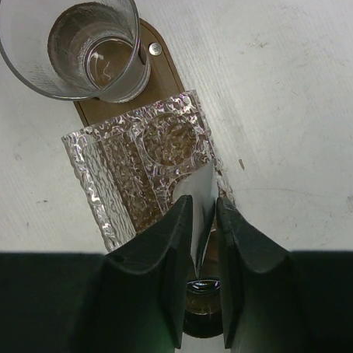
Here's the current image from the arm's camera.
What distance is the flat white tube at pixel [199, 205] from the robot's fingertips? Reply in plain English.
The flat white tube at pixel [199, 205] sits 17 millimeters from the gripper's fingertips.
